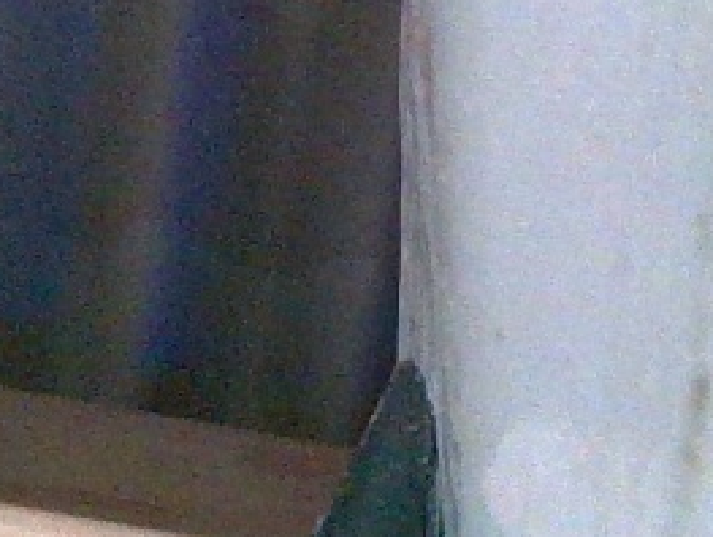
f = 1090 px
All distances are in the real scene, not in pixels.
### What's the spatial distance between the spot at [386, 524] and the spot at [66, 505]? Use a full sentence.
The spot at [386, 524] and the spot at [66, 505] are 538 mm apart.

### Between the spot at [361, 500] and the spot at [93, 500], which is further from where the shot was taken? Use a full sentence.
Comparing the spot at [93, 500] with the spot at [361, 500], the object at greater depth is the spot at [93, 500].

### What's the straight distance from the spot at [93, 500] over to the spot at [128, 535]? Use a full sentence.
The estimated distance from the spot at [128, 535] to the spot at [93, 500] is 41 mm.

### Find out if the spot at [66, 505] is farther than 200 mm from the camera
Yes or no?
yes

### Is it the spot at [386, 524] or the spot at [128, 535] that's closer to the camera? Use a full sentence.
In this photo, of the spot at [386, 524] and the spot at [128, 535], the one closer to the camera is the spot at [386, 524].

